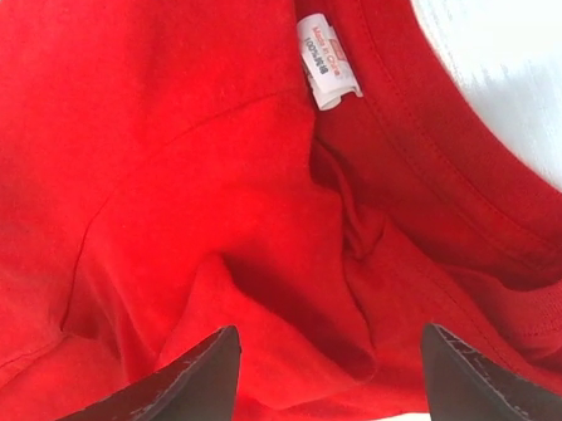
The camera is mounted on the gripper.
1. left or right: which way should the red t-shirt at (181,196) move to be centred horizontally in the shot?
right
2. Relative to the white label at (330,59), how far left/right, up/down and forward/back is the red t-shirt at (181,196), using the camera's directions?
5.9 cm to the left, 3.2 cm down, 5.0 cm forward
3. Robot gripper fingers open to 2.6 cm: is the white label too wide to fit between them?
no
